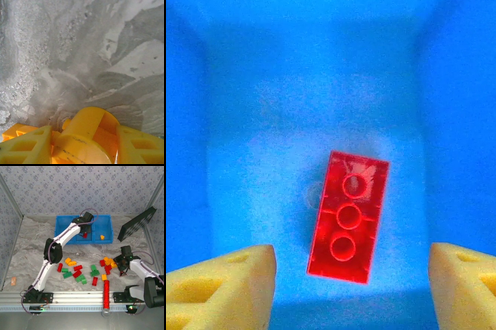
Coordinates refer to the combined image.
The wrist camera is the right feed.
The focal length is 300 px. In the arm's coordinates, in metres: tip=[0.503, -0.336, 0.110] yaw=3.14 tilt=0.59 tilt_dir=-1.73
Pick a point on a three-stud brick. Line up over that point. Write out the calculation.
Three-stud brick: at (349, 217)
Spot straight below the gripper: (339, 234)
Error right in the picture ≈ 0.005 m
Error up in the picture ≈ 0.008 m
Picture right, in the arm's axes = (cos(yaw), sin(yaw)) = (cos(3.14), sin(3.14)) = (-1.000, 0.002)
Picture up, in the arm's axes = (-sin(yaw), cos(yaw)) = (-0.002, -1.000)
Move = error right × picture right + error up × picture up = 0.005 × (-1.000, 0.002) + 0.008 × (-0.002, -1.000) = (-0.005, -0.008) m
Target = tip + move = (0.503, -0.336) + (-0.005, -0.008) = (0.498, -0.344) m
Length of the move = √((-0.005)² + (-0.008)²) = 0.009 m
Lined up already (within 0.02 m)? 0.009 < 0.02, so yes
